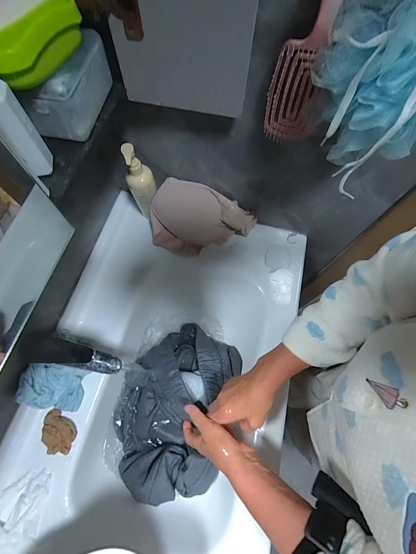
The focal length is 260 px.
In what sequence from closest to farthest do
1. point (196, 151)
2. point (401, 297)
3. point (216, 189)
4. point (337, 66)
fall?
point (337, 66) < point (401, 297) < point (196, 151) < point (216, 189)

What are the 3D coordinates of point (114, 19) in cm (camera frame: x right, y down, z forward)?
(-10.5, -28.9, 28.7)

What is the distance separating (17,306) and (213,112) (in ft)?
1.823

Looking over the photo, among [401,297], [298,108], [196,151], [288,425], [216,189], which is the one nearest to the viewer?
[401,297]

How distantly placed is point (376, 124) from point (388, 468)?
0.310 metres

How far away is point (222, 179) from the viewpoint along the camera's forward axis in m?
0.520

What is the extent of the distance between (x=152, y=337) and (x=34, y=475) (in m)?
0.310

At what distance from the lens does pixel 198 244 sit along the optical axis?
0.592 m

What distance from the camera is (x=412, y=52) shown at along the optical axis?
20.2cm

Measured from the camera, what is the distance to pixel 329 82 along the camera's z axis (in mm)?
257

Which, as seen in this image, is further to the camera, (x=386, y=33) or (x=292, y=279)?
(x=292, y=279)

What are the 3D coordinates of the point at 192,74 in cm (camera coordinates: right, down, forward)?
(-2.0, -26.0, 32.7)

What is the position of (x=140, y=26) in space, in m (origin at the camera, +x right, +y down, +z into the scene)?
(-0.076, -0.283, 0.288)

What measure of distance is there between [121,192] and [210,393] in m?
0.489

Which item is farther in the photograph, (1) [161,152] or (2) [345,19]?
(1) [161,152]

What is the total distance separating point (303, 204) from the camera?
531 millimetres

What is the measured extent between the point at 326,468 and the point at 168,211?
0.558 meters

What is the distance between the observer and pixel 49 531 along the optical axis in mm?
405

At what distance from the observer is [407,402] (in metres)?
0.204

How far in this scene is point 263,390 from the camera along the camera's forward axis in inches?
15.30

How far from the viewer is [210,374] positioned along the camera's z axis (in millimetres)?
522

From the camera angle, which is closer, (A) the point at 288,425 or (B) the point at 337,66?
(B) the point at 337,66

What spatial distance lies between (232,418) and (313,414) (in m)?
0.184
